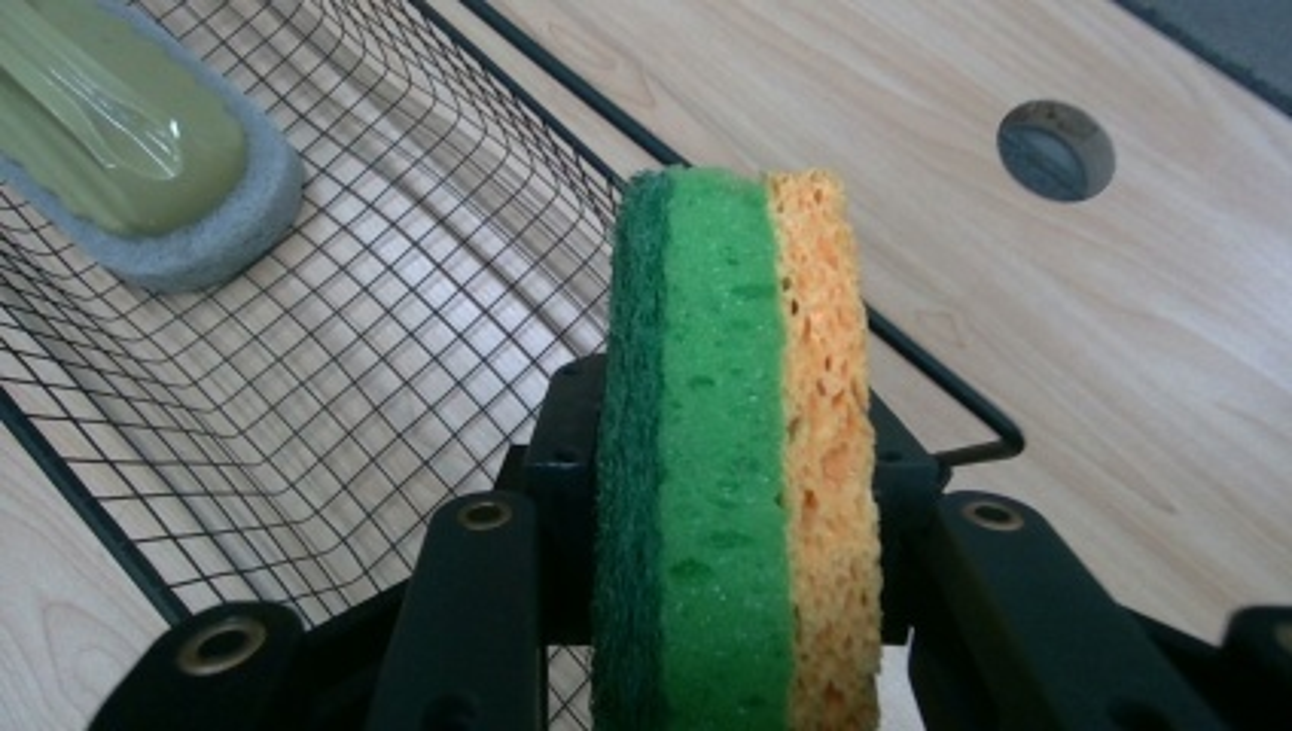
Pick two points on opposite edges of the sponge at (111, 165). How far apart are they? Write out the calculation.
Physical span ≈ 7.7 cm
Opposite edges: (60, 228), (197, 60)
Span in the image = sqrt((197 - 60)^2 + (228 - 60)^2) = 217 px
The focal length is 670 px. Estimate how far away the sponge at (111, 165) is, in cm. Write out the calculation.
Depth = focal length * physical span / span in the image = 670 * 7.7 / 217 = 23.8 cm
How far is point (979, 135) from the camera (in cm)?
27.4
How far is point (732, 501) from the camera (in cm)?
6.3
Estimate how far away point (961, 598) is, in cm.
6.4
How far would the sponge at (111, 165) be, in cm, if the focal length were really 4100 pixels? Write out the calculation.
Depth = focal length * physical span / span in the image = 4100 * 7.7 / 217 = 145.5 cm
